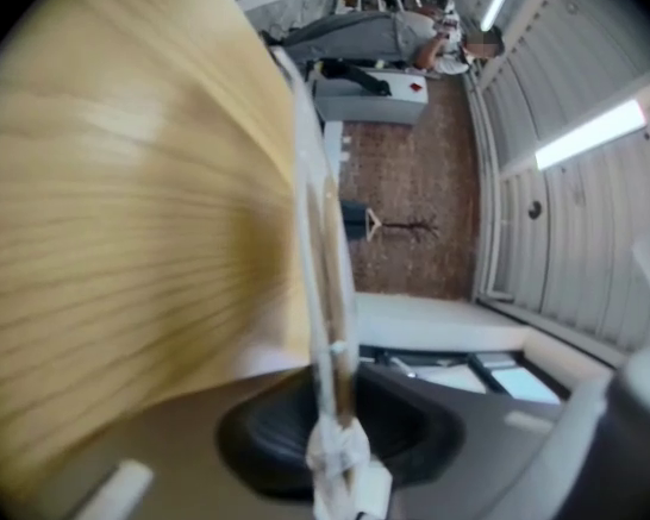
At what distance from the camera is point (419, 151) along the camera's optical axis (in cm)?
234.9

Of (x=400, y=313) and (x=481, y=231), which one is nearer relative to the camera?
(x=400, y=313)

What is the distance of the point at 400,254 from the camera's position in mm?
2448

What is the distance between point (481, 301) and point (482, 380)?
5.505ft

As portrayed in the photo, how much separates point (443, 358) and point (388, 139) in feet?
9.820

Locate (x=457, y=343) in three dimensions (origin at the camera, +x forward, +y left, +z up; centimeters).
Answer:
(126.3, -119.8, -73.3)

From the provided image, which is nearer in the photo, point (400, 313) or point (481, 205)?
point (400, 313)

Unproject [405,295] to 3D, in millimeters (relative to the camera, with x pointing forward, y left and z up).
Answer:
(2447, -1187, -516)

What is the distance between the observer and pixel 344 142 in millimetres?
2556

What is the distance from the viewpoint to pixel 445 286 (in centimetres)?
232.8

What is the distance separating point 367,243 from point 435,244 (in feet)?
3.314

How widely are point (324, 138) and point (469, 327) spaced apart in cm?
316.8

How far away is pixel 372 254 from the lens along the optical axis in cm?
252.5

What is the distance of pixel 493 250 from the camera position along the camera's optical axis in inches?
70.89

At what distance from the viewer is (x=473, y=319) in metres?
1.457

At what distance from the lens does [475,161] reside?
2.157m

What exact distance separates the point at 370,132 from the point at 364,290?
8.116 ft

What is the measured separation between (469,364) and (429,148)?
2.945 m

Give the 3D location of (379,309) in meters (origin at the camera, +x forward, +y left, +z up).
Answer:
(1.679, -0.539, -0.495)

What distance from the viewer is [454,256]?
2.296 meters

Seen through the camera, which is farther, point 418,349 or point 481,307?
point 481,307
